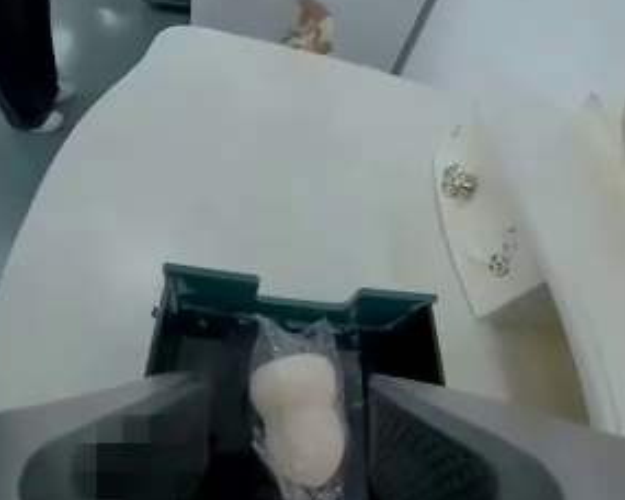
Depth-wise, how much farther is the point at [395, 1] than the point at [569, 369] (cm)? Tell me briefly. 44.9 cm behind.
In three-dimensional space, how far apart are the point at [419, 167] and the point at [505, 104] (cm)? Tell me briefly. My estimate is 9.9 cm.
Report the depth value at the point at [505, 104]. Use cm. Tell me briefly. 25.7 cm.
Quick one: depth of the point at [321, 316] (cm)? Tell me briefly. 18.3 cm.
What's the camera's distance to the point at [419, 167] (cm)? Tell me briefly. Looks like 31.3 cm.
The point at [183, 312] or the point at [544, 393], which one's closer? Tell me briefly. The point at [183, 312] is in front.
